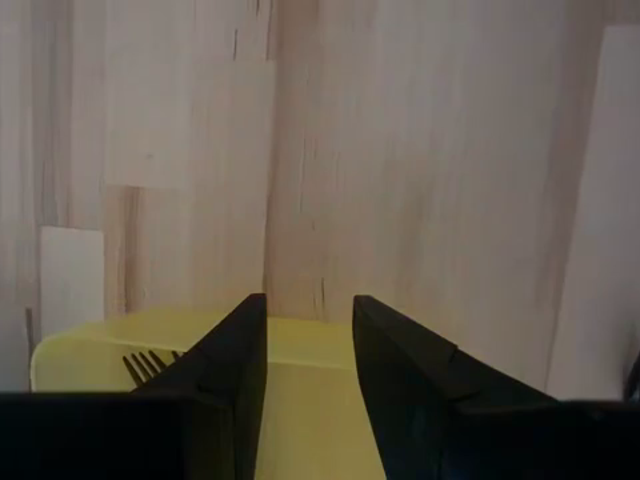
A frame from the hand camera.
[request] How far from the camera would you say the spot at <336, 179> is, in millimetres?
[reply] 212 millimeters
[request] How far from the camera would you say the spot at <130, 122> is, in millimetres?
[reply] 222 millimeters
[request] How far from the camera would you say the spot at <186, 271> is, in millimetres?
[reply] 227 millimeters
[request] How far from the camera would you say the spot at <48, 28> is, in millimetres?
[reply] 221 millimeters
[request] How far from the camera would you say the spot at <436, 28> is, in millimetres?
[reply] 199 millimeters
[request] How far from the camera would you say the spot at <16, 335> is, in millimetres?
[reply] 246 millimeters
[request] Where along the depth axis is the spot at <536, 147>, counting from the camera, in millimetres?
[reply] 200 millimeters
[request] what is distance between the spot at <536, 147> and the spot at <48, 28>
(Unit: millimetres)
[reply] 255 millimeters
